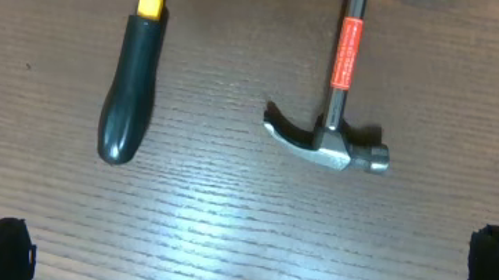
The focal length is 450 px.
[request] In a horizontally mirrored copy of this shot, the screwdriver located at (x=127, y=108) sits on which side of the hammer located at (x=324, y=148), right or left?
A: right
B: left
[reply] A
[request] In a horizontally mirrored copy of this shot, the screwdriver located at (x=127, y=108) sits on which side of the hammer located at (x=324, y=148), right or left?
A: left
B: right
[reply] B
